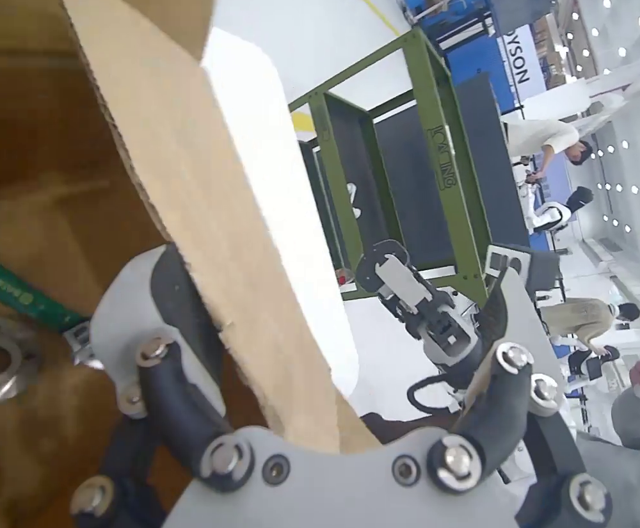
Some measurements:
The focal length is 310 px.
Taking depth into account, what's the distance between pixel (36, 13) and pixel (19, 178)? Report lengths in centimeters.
15.8
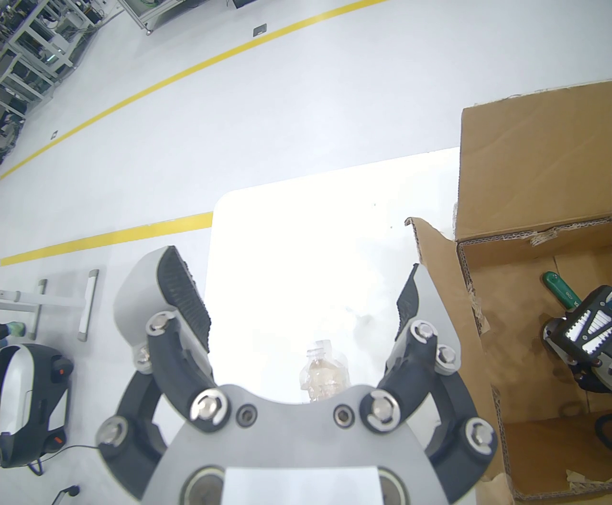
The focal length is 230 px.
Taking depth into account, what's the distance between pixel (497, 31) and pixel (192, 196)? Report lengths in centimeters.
200.4
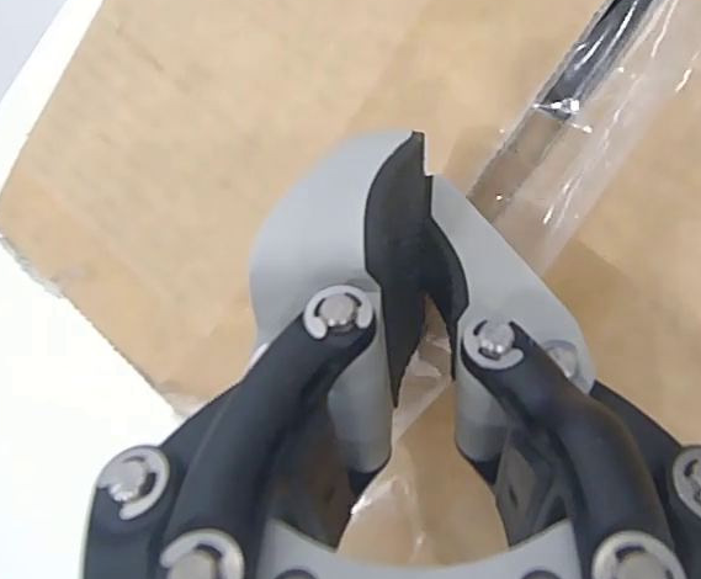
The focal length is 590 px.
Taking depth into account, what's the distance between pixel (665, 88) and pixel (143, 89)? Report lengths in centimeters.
13.7
